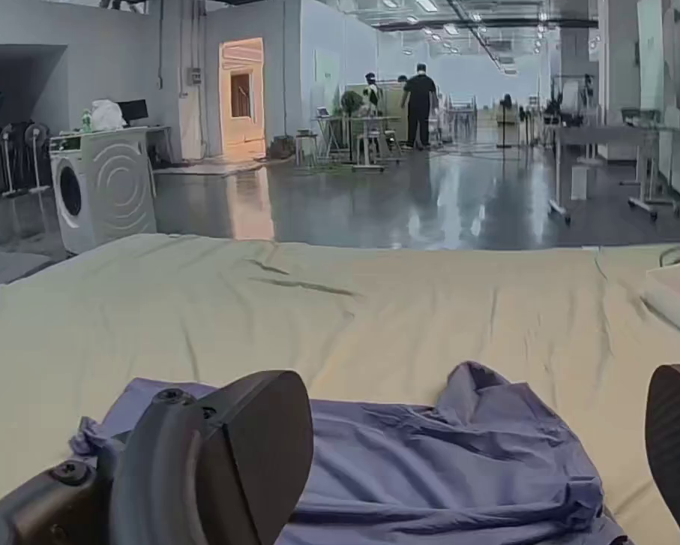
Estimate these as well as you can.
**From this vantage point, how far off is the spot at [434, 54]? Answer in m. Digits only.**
6.870

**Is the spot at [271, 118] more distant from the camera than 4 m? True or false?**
true

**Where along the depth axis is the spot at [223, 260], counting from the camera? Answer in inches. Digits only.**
49.2

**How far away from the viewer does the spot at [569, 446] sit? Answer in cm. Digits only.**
44.3

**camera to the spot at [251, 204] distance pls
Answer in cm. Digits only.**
450.4

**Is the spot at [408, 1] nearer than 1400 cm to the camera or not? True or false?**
true

